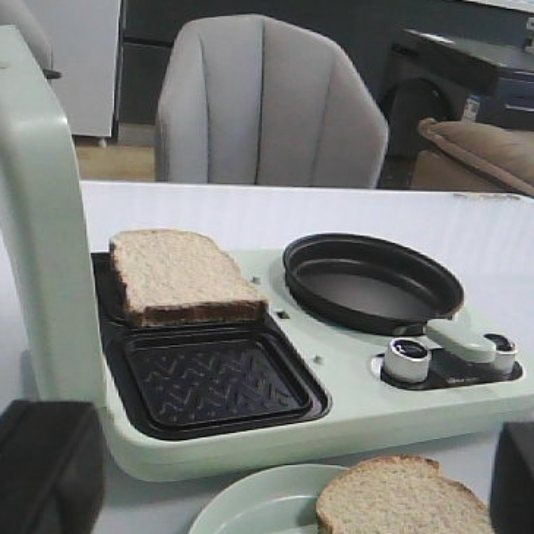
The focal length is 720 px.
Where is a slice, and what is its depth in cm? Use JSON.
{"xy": [179, 280], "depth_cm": 56.3}
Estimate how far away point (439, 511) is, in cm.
45.2
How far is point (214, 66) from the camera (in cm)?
140.7
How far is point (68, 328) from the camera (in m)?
0.350
